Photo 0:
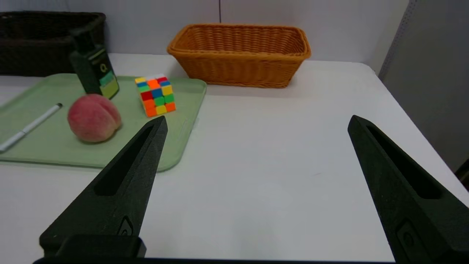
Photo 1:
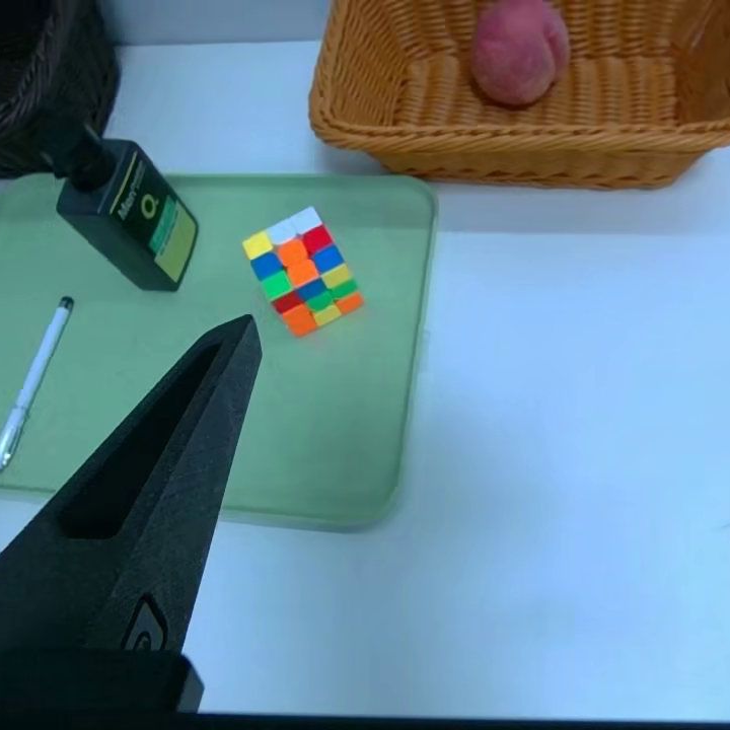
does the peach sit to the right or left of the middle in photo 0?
Left.
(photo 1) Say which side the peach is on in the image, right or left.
Right.
